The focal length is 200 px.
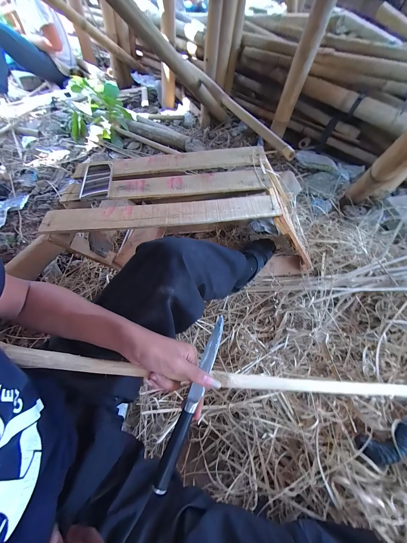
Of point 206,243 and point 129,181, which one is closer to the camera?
point 206,243

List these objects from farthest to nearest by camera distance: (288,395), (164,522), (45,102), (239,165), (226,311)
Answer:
(45,102) > (226,311) > (239,165) > (288,395) > (164,522)

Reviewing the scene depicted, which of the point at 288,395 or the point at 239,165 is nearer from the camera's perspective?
the point at 288,395

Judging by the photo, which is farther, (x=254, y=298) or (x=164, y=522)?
(x=254, y=298)

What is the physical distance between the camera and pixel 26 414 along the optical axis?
0.259 meters

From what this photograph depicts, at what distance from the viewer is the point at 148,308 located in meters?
0.311

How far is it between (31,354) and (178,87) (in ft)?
5.829

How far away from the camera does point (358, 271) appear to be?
2.345ft

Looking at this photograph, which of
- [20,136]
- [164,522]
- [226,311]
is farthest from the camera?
[20,136]

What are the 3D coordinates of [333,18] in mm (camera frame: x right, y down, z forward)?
(744, -1446, 1147)

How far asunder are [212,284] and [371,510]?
20.68 inches

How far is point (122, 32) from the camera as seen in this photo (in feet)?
4.268

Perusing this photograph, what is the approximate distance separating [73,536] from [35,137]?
1.692 metres

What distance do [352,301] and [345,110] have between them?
94.2cm

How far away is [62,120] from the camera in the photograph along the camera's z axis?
4.055 ft

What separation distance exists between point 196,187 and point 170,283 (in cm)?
37.1

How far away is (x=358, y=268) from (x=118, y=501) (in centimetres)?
89.0

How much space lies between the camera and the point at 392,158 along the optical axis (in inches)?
21.66

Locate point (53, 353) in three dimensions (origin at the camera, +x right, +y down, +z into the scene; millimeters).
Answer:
(-215, 118, 288)

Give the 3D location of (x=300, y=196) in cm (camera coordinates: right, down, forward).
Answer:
(50.3, -38.7, 103.8)

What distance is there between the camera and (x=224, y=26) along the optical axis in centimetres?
99.9

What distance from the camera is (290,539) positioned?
31.8 cm

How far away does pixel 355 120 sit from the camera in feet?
3.222
